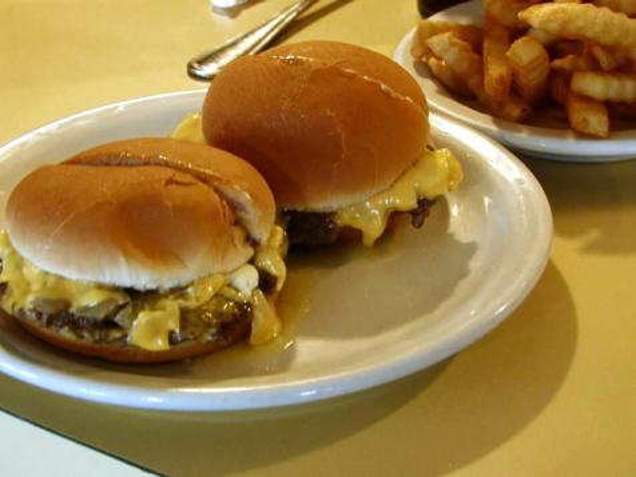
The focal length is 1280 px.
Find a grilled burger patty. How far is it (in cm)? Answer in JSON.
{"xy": [330, 227], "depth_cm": 57.6}
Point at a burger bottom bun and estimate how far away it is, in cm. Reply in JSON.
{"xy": [135, 352], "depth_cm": 50.1}
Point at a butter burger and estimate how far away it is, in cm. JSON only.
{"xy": [329, 138], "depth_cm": 56.2}
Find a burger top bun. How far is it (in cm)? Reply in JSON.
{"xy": [140, 214], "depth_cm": 50.3}
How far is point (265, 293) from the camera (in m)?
0.53
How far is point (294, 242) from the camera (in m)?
0.58
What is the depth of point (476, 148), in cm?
62.2
